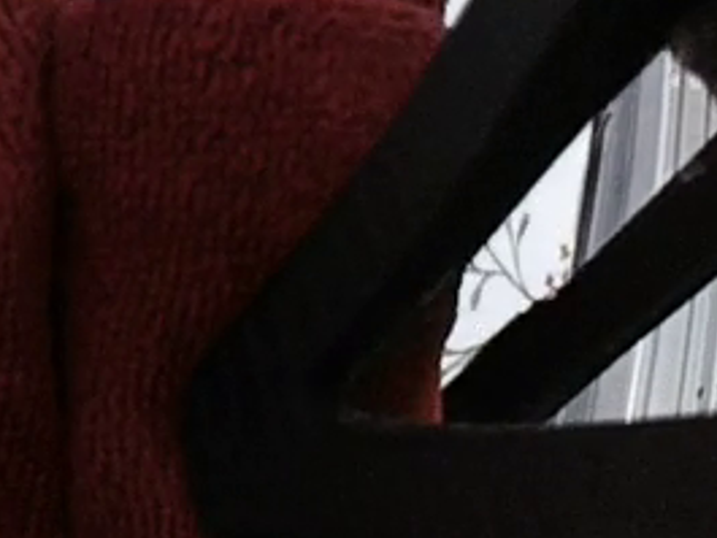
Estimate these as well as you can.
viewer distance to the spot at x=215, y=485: 7 centimeters
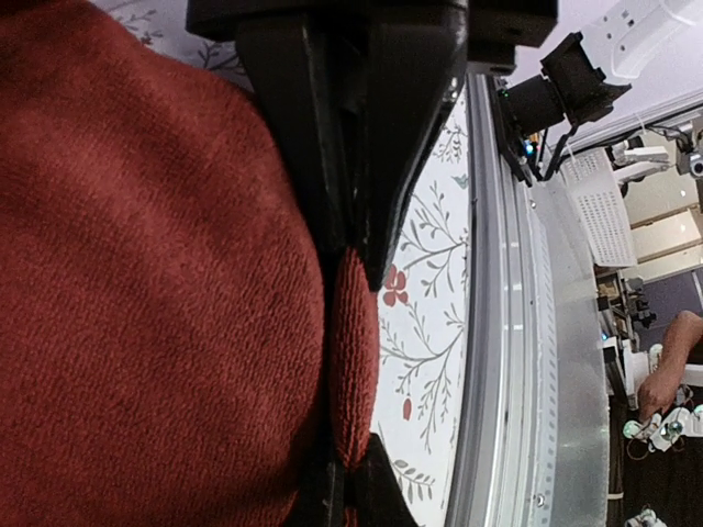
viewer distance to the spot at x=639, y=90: 49 centimeters
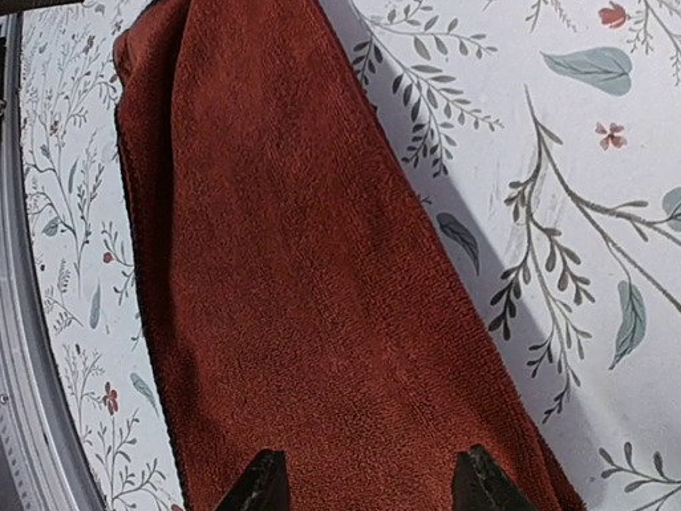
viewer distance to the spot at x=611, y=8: 13 centimeters
